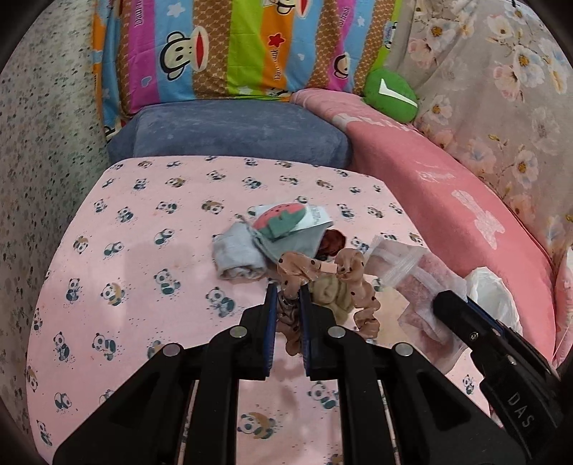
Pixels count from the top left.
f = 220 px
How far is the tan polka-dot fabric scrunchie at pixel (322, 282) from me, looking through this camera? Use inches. 4.8
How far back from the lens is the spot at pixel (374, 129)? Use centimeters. 70.4
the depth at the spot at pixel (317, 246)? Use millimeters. 255
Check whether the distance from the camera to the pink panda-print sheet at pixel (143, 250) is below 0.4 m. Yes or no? yes
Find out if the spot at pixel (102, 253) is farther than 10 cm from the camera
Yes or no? yes
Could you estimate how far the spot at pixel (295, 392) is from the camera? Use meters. 0.179
